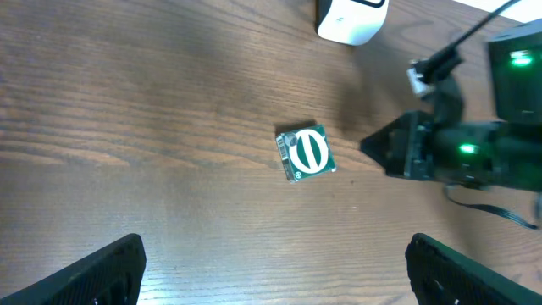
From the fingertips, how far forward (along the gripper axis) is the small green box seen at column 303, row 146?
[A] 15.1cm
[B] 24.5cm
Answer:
B
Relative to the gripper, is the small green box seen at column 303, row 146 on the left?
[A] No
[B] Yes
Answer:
A
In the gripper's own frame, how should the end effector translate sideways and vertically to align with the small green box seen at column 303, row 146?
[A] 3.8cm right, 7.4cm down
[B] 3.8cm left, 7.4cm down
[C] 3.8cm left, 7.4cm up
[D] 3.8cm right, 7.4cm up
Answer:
A
